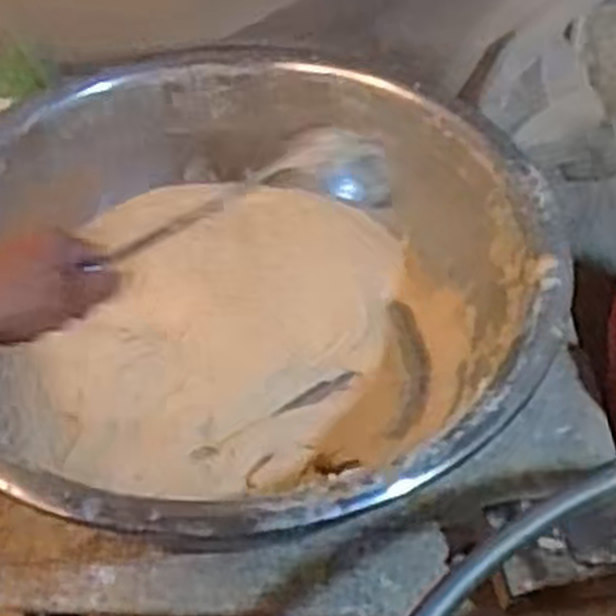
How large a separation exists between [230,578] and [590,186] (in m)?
0.674

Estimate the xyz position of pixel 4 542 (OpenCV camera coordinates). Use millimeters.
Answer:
(-273, 211, 863)

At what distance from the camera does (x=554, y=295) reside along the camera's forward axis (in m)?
0.823

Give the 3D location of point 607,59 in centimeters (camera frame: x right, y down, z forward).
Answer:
(32.4, -27.1, 106.8)

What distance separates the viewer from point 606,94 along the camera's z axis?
1.104 metres

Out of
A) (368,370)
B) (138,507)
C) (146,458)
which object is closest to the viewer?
(138,507)

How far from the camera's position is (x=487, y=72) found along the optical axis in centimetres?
101.3

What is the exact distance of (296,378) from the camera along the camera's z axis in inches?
38.39

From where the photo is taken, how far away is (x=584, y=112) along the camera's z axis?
1.028 metres

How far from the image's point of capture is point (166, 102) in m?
1.095

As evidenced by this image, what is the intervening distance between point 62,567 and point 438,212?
52.5 centimetres

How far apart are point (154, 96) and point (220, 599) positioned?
21.46 inches

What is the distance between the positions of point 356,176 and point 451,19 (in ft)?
1.428

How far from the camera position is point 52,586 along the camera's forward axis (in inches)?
32.51

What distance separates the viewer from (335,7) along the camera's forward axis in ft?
3.521

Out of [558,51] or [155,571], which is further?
[558,51]

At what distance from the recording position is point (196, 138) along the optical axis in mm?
1111

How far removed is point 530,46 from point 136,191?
459 mm

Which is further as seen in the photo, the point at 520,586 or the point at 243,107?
the point at 243,107

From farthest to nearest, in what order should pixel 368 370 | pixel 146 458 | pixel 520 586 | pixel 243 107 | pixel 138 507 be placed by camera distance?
pixel 243 107
pixel 368 370
pixel 146 458
pixel 520 586
pixel 138 507

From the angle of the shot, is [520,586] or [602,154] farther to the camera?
[602,154]

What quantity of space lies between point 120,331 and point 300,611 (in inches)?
13.03

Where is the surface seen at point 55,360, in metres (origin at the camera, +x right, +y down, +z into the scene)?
(-0.248, 0.052, 0.935)
